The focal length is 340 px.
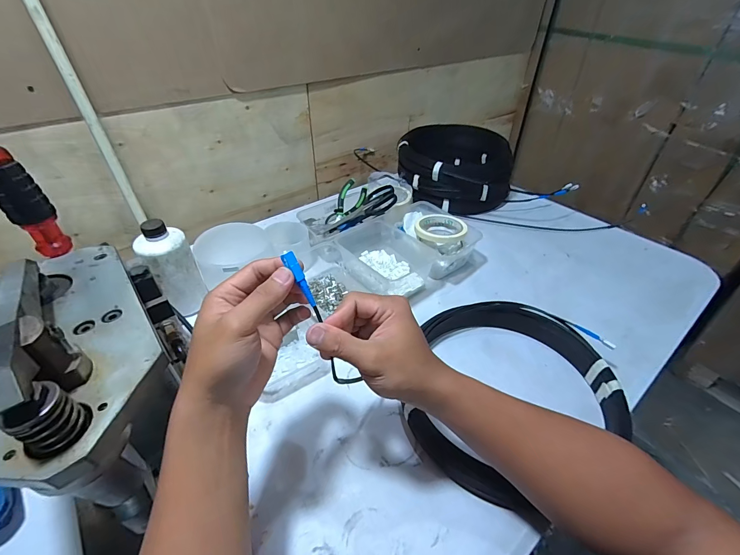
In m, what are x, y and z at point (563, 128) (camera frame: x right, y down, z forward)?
(0.739, -0.569, 1.317)

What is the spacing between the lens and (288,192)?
38.11 inches

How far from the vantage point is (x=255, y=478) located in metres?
0.394

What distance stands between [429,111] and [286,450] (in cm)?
106.9

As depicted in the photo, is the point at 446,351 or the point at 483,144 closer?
the point at 446,351

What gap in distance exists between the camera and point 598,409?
17.73 inches

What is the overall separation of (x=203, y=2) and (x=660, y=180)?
1.379 meters

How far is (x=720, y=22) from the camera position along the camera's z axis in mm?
891

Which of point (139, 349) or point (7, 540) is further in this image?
point (7, 540)

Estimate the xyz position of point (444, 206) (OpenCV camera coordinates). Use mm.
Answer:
(179, -170, 821)

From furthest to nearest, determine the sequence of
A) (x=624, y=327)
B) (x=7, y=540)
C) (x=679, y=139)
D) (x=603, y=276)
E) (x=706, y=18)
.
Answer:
(x=679, y=139)
(x=706, y=18)
(x=603, y=276)
(x=624, y=327)
(x=7, y=540)

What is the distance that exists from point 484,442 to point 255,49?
0.825 m

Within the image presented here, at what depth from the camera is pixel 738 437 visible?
1.118 m

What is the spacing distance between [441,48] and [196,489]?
3.942 ft

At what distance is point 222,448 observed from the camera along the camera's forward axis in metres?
0.259

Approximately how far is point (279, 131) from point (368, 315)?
2.336ft

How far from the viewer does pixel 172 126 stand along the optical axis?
700 millimetres

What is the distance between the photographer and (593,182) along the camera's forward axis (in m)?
1.305

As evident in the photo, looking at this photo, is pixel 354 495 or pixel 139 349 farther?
pixel 354 495

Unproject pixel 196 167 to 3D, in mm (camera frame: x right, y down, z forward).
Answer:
(-390, -248, 773)

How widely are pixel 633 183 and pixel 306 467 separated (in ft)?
4.554

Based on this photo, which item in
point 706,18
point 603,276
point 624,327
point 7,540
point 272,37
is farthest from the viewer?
point 706,18

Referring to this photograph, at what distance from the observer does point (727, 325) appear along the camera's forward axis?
1.116 m
